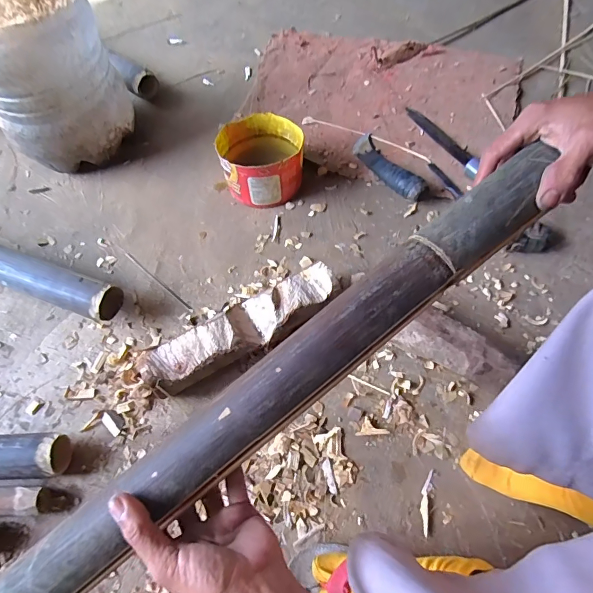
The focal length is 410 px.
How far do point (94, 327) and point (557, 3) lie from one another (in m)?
1.258

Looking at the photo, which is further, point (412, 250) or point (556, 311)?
point (556, 311)

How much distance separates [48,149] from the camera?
746mm

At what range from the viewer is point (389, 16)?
106.3 centimetres

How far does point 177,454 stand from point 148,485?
2.8cm

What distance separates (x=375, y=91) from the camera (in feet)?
2.959

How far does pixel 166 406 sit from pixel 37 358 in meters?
0.224

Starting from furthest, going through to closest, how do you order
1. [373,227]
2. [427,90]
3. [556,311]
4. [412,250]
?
[427,90] → [373,227] → [556,311] → [412,250]

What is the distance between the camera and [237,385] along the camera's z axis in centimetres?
31.3

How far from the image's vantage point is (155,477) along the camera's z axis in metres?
0.296

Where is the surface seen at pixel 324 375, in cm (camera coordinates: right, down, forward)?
(2.1, 5.9, 31.0)

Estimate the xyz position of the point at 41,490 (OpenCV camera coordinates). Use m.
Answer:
(-0.327, 0.249, 0.529)

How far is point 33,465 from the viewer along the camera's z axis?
0.513 m

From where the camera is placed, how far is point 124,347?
0.638 m

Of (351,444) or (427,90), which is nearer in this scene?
(351,444)

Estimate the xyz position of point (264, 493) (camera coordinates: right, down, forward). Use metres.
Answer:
(-0.042, 0.255, 0.536)

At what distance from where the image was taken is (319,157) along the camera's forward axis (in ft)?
2.680

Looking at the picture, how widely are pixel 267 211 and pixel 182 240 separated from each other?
0.528ft

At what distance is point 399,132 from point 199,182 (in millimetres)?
412

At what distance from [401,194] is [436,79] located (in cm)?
34.1

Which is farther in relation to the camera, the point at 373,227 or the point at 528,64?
the point at 528,64

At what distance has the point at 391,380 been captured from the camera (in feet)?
1.975

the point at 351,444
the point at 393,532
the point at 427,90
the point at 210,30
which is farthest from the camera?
the point at 210,30
